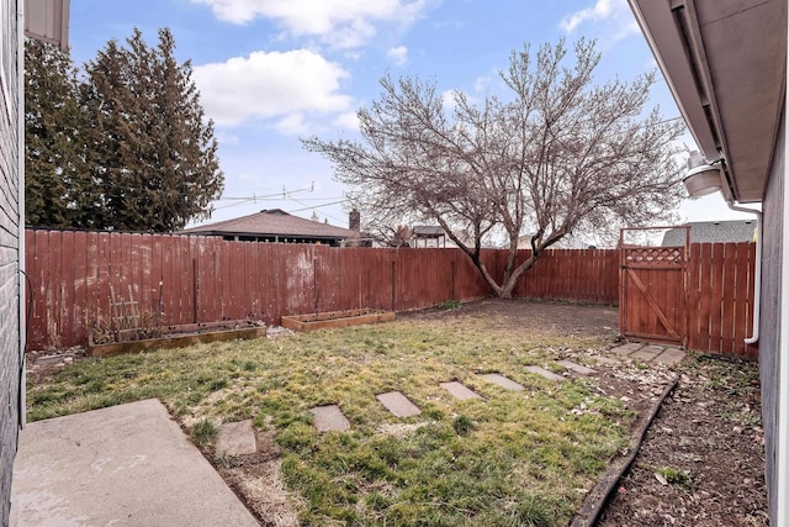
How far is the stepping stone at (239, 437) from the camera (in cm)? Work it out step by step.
Edge pixels: (215, 441), (257, 441)
Actual size ≈ 28.4 cm
Size in pixels = 257 − 215 = 42 px
Focal length ≈ 370 px
Distance from the camera = focal length × actual size / size in pixels = 370 × 28.4 / 42 = 250.2 cm
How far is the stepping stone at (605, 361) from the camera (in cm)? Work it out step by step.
Edge pixels: (590, 357), (619, 364)
Actual size ≈ 39.9 cm
Size in pixels = √((619 − 590)² + (364 − 357)²) = 30 px
Distance from the camera = focal length × actual size / size in pixels = 370 × 39.9 / 30 = 492.1 cm
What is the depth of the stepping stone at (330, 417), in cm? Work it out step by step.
Edge pixels: (312, 420), (348, 420)
Actual size ≈ 27.5 cm
Size in pixels = 348 − 312 = 36 px
Distance from the camera = focal length × actual size / size in pixels = 370 × 27.5 / 36 = 282.6 cm
